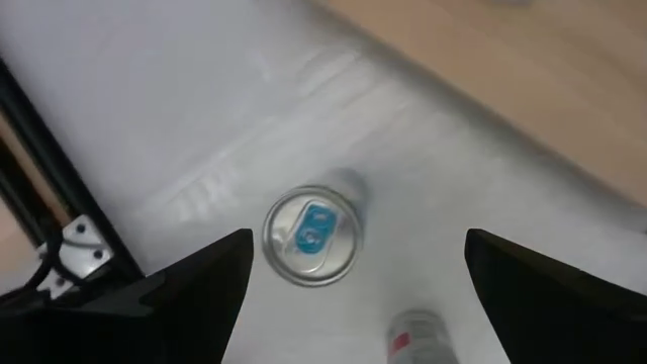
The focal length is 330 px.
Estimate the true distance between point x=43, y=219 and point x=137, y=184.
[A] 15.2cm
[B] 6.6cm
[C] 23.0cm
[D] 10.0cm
[D] 10.0cm
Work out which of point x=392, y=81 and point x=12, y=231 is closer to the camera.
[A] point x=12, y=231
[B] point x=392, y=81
[B] point x=392, y=81
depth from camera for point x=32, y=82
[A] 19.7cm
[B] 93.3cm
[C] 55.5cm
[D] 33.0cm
[D] 33.0cm
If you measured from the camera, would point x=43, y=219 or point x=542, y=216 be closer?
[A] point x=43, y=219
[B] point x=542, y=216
[B] point x=542, y=216
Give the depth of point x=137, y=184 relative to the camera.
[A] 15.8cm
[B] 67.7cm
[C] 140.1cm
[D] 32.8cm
[D] 32.8cm
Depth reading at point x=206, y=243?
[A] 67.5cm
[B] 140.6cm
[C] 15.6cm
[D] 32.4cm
[D] 32.4cm
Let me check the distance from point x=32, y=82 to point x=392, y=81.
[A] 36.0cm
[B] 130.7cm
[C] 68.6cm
[A] 36.0cm
